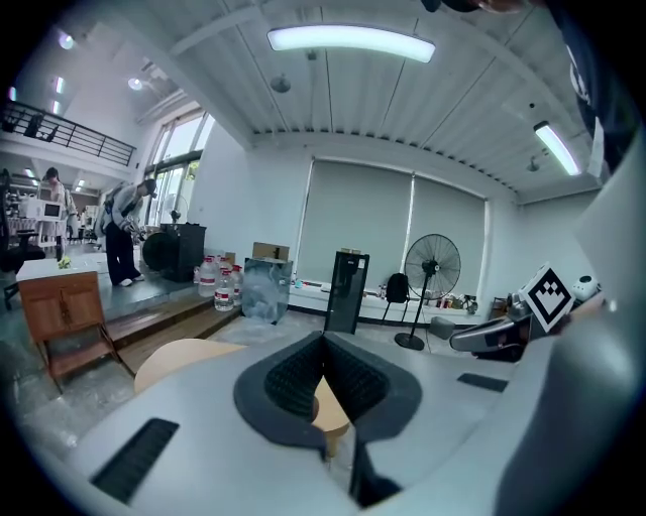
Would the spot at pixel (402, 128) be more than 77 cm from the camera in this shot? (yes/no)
yes

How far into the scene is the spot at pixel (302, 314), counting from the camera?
231 cm

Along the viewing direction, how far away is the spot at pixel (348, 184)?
242 cm

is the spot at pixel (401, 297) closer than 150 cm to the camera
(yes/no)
no

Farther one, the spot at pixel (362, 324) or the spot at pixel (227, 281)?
the spot at pixel (362, 324)

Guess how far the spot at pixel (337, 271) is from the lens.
178 cm

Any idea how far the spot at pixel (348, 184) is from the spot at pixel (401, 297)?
208 cm

